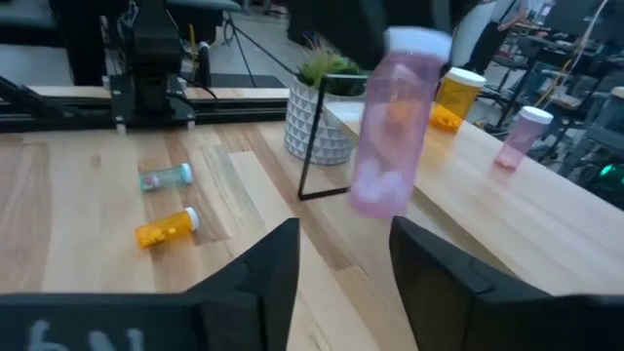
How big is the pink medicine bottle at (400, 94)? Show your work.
True span ≈ 6.5 cm
Edge pixels: (368, 215), (419, 27)
Span in the image = √((419 − 368)² + (215 − 27)²) = 195 px
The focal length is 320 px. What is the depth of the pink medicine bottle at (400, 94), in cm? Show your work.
Distance = focal length × true span ÷ span in the image = 320 × 6.5 ÷ 195 = 10.7 cm
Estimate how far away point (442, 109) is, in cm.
37.8
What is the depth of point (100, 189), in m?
0.398
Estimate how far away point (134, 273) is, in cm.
31.1
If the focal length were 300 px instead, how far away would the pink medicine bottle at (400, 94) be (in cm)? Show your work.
Distance = focal length × true span ÷ span in the image = 300 × 6.5 ÷ 195 = 10.0 cm
